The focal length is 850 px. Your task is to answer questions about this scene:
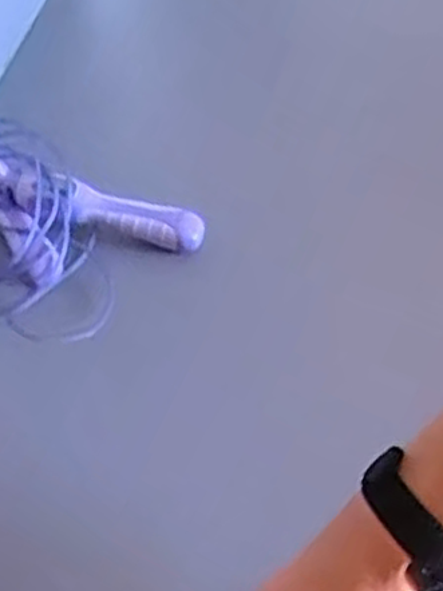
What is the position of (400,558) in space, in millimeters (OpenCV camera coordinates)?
(87, 127, 399)

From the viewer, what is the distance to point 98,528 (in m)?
0.687

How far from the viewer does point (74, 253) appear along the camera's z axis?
0.753 meters

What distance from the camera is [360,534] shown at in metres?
0.407

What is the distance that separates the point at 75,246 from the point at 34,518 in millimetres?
243

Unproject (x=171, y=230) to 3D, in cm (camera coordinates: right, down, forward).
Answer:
(-4.2, -5.4, 73.5)

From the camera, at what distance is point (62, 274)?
73.3 centimetres

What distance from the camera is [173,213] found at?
74.6 centimetres

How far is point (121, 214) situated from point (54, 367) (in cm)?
14.7

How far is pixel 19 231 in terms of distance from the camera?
741 millimetres

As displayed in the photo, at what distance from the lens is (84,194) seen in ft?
2.444

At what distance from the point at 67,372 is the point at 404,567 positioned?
0.371m

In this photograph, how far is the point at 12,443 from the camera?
25.92 inches

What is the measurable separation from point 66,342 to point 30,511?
13.8 cm

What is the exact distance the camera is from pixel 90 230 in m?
0.747

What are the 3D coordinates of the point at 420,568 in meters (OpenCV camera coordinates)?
(0.097, 0.133, 0.402)
